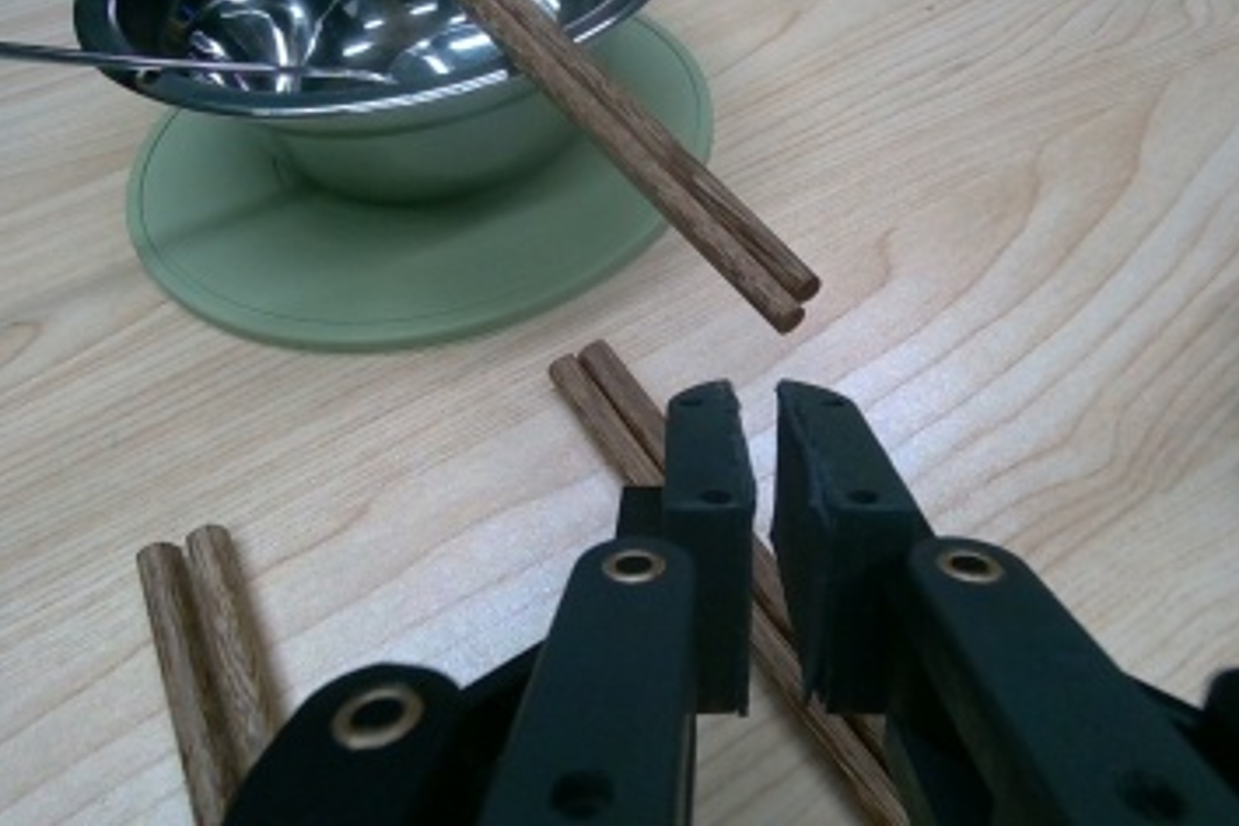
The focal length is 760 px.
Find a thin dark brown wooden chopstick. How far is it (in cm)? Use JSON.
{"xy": [719, 222], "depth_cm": 11.6}
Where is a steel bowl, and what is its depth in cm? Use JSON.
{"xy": [428, 134], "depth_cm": 16.0}
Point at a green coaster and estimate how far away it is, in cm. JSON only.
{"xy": [306, 267], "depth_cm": 18.3}
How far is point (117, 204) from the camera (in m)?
0.21
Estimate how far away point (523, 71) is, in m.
0.15
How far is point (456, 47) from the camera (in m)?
0.21
